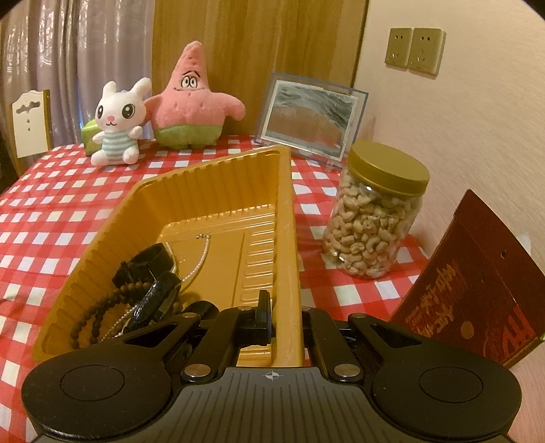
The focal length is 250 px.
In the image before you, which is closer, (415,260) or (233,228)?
(233,228)

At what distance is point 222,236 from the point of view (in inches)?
10.04

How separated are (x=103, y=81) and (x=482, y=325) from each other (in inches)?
68.50

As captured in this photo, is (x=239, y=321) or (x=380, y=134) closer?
(x=239, y=321)

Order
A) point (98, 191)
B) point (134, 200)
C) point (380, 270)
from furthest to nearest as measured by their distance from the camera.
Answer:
point (98, 191) → point (380, 270) → point (134, 200)

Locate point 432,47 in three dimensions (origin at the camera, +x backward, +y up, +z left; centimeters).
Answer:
(-25.2, 29.1, -24.7)

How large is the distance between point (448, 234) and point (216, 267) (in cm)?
19.1

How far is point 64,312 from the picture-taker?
5.29 inches

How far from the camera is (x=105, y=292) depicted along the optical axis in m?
0.184

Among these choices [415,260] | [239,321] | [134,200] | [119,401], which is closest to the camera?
[119,401]

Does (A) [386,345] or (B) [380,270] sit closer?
(A) [386,345]

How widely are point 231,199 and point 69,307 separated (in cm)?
19.8

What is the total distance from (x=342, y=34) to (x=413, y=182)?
494 millimetres

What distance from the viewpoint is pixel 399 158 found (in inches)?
9.47

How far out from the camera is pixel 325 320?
0.087 m

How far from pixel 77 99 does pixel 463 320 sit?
183.7 centimetres

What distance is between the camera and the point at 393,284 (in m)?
0.283

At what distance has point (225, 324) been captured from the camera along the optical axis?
3.17 inches

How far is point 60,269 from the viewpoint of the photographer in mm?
240

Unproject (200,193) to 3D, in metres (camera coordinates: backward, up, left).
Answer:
(-0.274, 0.048, 0.080)

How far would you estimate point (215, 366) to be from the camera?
0.189 ft

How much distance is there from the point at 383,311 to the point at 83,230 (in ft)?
1.348

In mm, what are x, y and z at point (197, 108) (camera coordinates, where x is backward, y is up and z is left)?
(-442, 251, 148)
